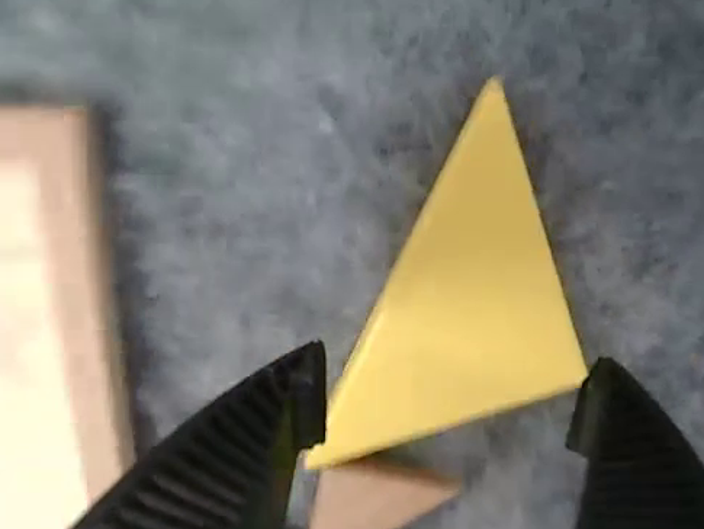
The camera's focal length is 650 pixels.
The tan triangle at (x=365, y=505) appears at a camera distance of 155 millimetres.
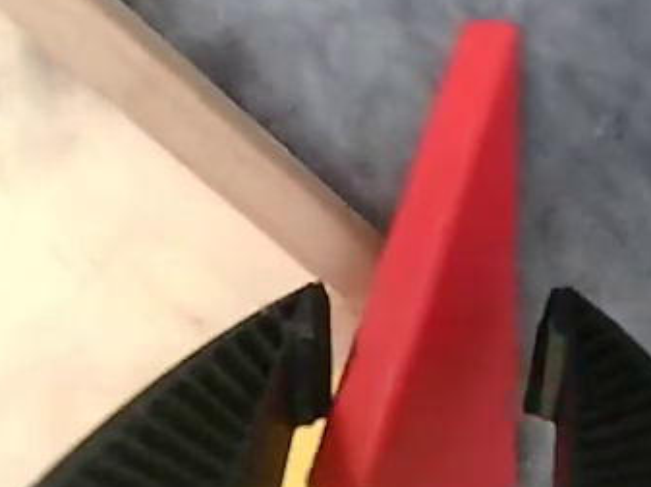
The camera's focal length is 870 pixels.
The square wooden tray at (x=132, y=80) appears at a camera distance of 122 millimetres.
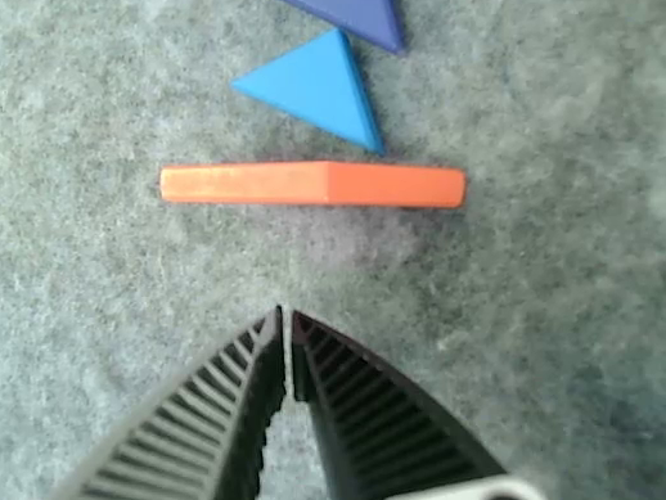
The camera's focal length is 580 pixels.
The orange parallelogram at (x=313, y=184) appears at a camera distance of 137 millimetres.
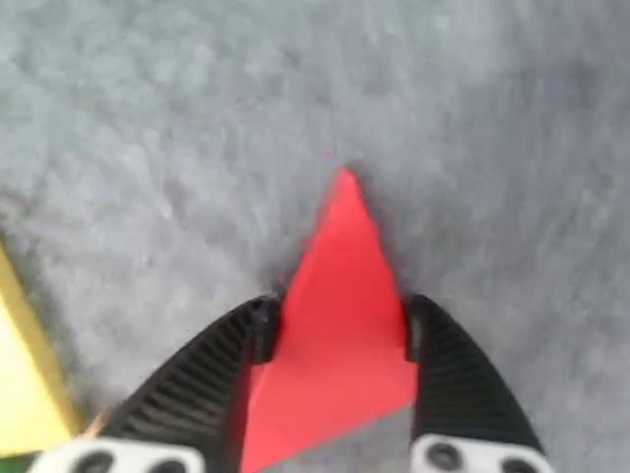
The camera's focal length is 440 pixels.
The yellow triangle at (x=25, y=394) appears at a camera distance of 123 millimetres.
